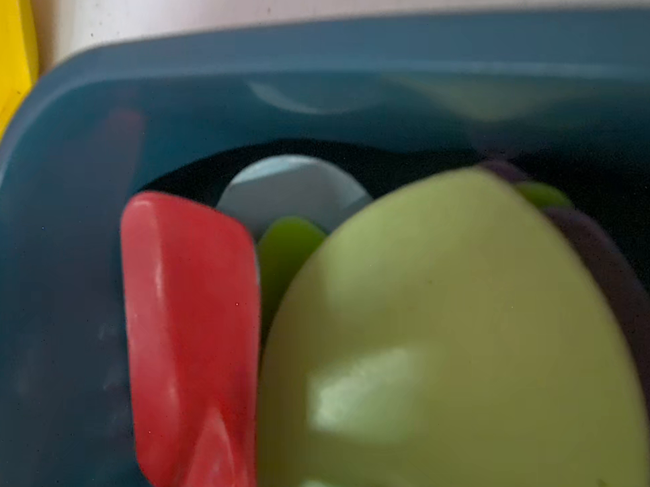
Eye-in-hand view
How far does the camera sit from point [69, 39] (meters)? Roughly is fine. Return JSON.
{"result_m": 0.18}
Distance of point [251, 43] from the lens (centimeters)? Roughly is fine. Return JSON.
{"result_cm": 6}
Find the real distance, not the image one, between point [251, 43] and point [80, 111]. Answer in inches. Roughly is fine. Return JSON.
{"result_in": 2}
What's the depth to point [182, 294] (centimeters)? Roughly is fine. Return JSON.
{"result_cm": 10}
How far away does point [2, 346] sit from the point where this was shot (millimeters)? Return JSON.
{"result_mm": 107}
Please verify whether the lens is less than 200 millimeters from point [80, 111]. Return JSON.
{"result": true}
